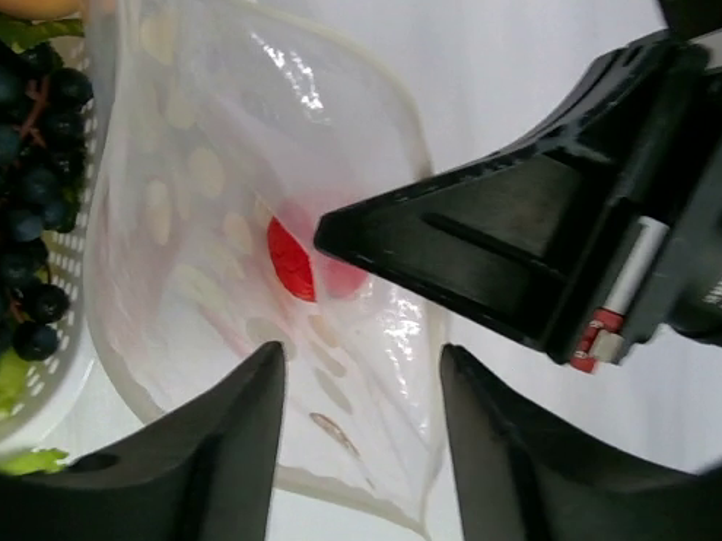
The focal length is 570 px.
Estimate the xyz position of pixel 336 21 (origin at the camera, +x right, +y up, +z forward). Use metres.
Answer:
(-0.018, 0.180, 0.413)

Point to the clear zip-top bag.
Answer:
(219, 161)

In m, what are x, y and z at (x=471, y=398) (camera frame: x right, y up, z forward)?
(0.021, -0.024, 0.107)

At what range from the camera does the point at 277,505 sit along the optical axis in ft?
1.303

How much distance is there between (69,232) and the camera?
0.925 feet

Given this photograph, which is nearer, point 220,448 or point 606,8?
point 220,448

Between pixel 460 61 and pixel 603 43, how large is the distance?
7.88 inches

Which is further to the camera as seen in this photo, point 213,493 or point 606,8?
point 606,8

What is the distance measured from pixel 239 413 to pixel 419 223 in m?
0.105

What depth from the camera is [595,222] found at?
6.83 inches

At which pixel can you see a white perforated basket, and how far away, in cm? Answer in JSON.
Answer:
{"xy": [69, 341], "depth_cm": 26.0}

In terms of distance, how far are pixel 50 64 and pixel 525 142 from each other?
21.4cm

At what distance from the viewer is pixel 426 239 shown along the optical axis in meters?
0.185

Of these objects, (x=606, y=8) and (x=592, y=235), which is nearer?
(x=592, y=235)

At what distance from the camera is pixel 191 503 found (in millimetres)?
69

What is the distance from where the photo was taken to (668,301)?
0.163 meters

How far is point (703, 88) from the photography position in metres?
0.162

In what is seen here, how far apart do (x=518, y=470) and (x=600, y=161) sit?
12.6cm

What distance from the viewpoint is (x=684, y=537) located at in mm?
41
